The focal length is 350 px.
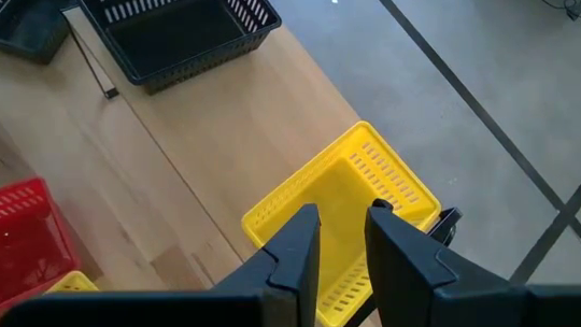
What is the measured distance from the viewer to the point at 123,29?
1.275ft

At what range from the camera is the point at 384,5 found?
1.87 metres

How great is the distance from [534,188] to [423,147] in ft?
2.10

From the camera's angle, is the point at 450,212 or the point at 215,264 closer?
the point at 450,212

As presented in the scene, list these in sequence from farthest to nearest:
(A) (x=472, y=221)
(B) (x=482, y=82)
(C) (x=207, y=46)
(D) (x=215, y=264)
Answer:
(B) (x=482, y=82) → (A) (x=472, y=221) → (D) (x=215, y=264) → (C) (x=207, y=46)

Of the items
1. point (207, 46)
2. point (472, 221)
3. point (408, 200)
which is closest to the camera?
point (408, 200)

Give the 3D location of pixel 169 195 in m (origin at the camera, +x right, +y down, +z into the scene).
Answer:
(-0.158, 0.042, 0.469)

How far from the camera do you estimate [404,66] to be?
69.10 inches

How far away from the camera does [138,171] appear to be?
47.0 centimetres

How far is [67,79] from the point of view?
487 mm

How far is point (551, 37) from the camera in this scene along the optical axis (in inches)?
83.65

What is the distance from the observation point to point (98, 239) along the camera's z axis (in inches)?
17.05

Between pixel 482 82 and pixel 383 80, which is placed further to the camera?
pixel 482 82

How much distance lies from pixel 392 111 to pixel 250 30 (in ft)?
4.40

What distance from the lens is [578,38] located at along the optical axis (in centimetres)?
218.2

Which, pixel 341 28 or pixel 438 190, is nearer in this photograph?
pixel 438 190

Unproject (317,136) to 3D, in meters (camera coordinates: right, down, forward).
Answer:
(0.031, -0.030, 0.383)

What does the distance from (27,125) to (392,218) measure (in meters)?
0.52

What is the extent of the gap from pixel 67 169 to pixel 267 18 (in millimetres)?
310

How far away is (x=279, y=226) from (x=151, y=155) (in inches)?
9.31

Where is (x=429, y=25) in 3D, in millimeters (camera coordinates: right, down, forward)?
(786, -779, 1904)

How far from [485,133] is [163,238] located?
5.725 ft

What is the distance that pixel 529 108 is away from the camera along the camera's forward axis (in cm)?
186.6
